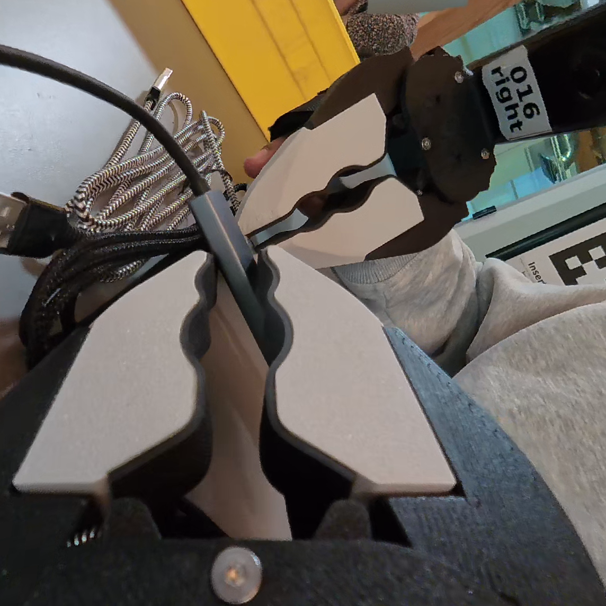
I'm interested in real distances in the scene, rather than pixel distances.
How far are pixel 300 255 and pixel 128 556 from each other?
140 mm

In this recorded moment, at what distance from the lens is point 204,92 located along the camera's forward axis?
305 mm

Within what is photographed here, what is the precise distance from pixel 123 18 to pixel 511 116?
219 mm

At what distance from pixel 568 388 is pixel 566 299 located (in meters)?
0.11

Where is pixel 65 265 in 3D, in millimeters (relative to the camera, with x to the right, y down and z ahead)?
(-62, -10, 102)

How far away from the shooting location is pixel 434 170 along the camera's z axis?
0.691 ft

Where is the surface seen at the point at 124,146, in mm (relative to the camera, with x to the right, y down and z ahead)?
(-82, -72, 181)

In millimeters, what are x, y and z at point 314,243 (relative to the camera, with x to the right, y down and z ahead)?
(3, -26, 180)

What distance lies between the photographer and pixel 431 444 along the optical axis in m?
0.07

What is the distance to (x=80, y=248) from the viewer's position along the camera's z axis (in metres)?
0.10

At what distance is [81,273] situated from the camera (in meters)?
0.11

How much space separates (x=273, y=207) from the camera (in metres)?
0.17

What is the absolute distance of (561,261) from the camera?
857mm

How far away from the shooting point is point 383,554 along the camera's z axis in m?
0.06

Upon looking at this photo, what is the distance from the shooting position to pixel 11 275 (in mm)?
115
